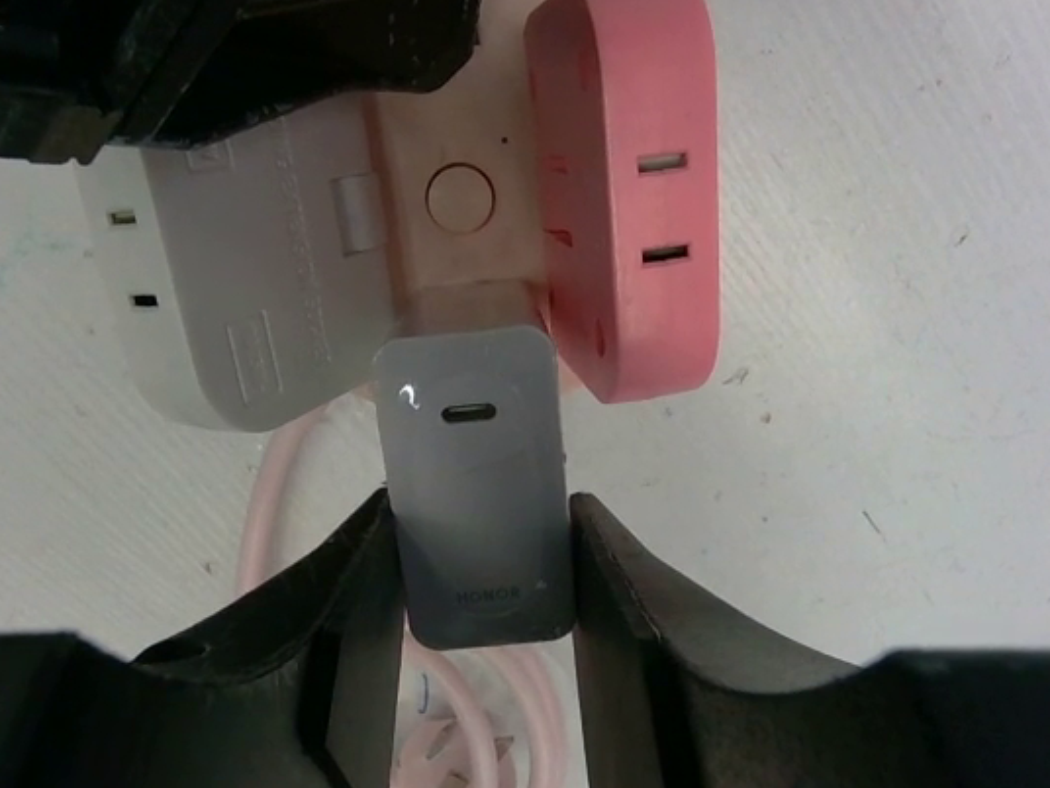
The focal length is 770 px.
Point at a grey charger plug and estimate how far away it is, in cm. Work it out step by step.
Position in the image: (477, 463)
Endpoints: (389, 494), (564, 481)
Size in pixels = sqrt((564 - 389)**2 + (494 - 481)**2) = 175 px
Actual size ~ 2.8 cm
Distance = focal length * actual size / size in pixels = 770 * 2.8 / 175 = 12.3 cm
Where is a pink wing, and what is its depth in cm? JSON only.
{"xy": [627, 189], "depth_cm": 11.0}
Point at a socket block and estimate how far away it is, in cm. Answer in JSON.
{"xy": [441, 189], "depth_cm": 18.5}
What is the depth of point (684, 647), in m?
0.075
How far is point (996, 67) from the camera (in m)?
0.181
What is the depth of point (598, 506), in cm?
13.3
